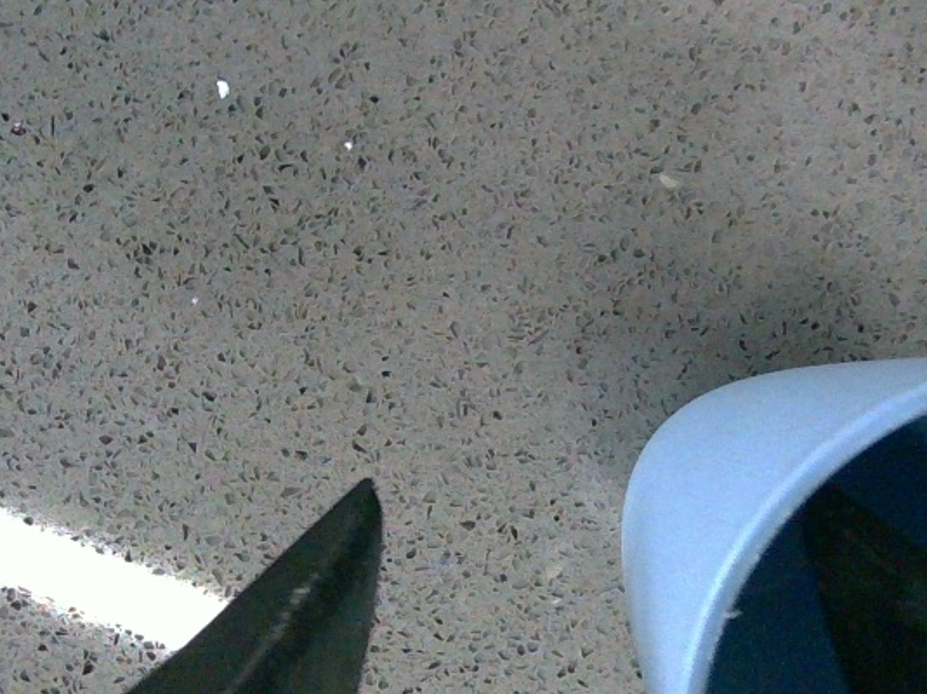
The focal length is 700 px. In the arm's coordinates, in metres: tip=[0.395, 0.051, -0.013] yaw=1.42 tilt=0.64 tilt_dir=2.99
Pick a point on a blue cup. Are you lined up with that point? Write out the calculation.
Blue cup: pixel (749, 486)
Where the gripper would land if it went straight down: (554, 479)
Offset right in the image: about 0.015 m
Offset up in the image: about 0.004 m
Image right, in the arm's axes = (cos(yaw), sin(yaw)) = (cos(1.42), sin(1.42)) = (0.150, 0.989)
Image up, in the arm's axes = (-sin(yaw), cos(yaw)) = (-0.989, 0.150)
Move = offset right * image right + offset up * image up = 0.015 * (0.150, 0.989) + 0.004 * (-0.989, 0.150) = (-0.002, 0.015) m
New position = tip + move = (0.395, 0.051) + (-0.002, 0.015) = (0.393, 0.066) m
Distance to move = sqrt((-0.002)^2 + 0.015^2) = 0.015 m
Lined up (within 0.02 m)? 0.015 < 0.02, so yes
